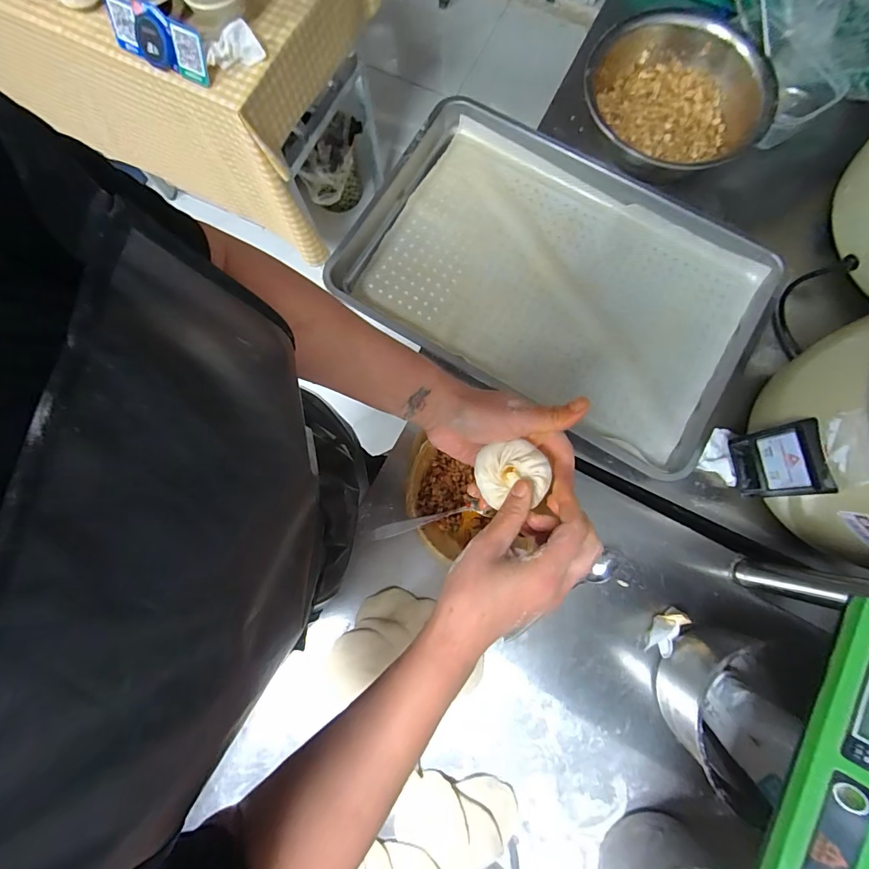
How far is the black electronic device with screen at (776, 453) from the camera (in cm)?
51.3
